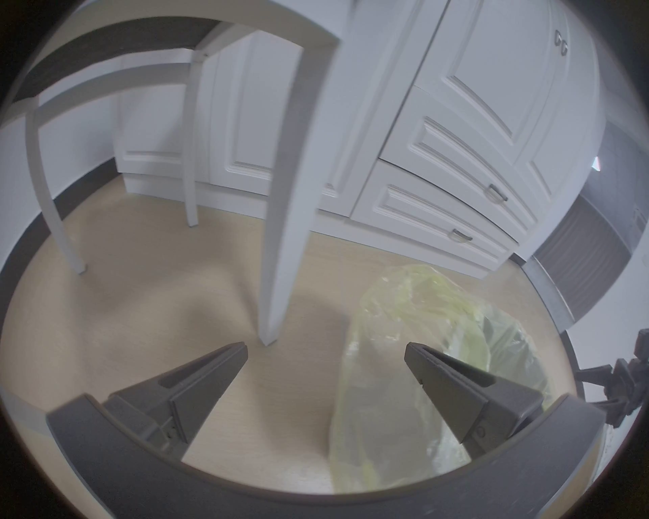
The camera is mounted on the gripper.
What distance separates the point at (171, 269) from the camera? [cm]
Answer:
Looks like 30 centimetres.
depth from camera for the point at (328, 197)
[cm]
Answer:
Around 44 centimetres.
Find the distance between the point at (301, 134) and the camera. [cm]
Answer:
Approximately 7 centimetres.
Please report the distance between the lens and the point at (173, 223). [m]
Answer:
The camera is 0.39 metres from the point at (173, 223).
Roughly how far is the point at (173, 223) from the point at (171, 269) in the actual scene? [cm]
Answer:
My estimate is 17 centimetres.
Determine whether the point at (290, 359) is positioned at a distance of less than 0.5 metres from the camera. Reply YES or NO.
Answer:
YES
